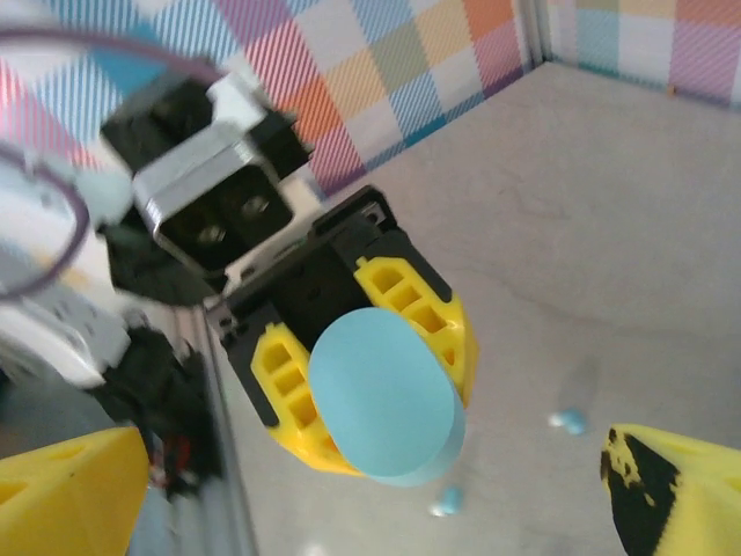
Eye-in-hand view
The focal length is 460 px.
Input: Would moving the gripper 0.021 metres in its pointing direction leave it still before the case? Write 1 for yes and 0 for no.
Output: 1
